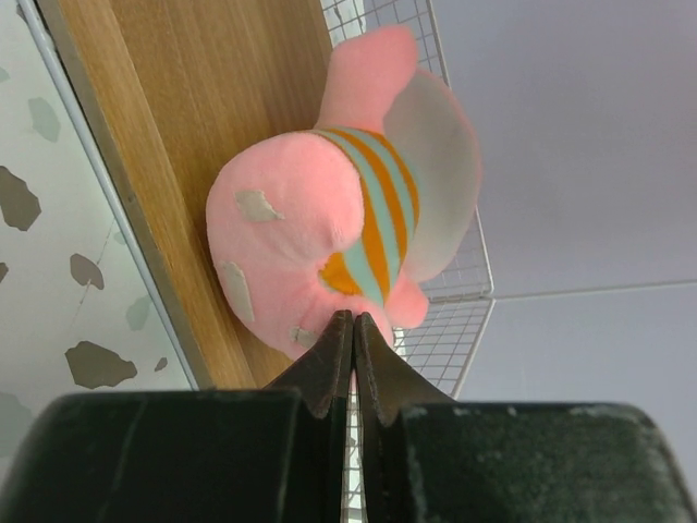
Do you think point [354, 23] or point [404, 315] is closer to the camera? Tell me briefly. I'd say point [404, 315].
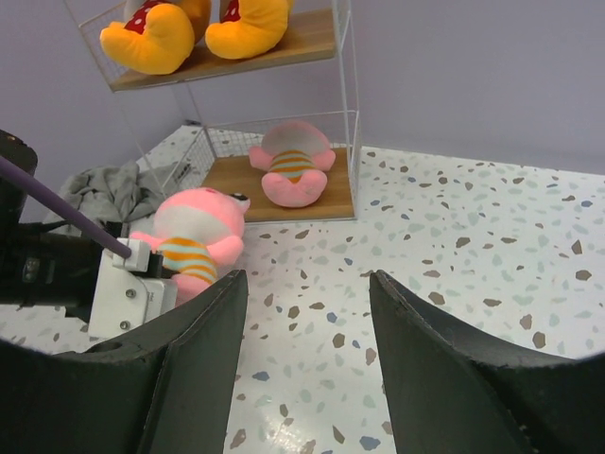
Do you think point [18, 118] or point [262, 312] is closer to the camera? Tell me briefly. I'd say point [262, 312].
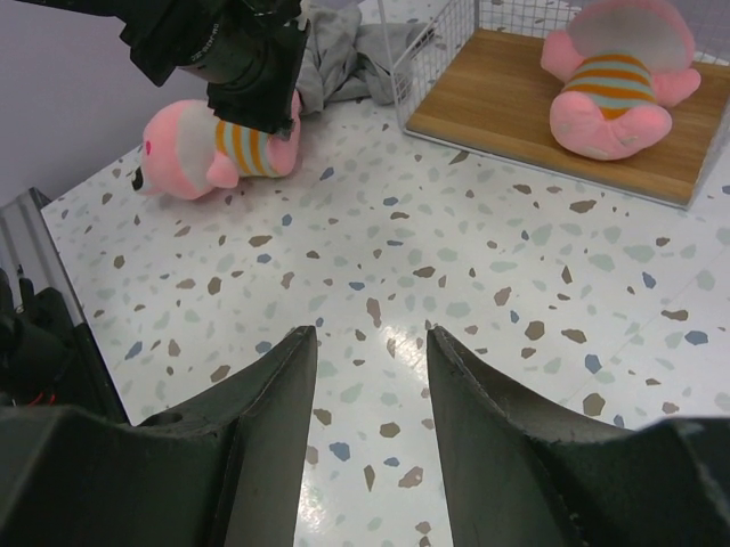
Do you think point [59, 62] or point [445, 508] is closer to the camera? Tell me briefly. I'd say point [445, 508].
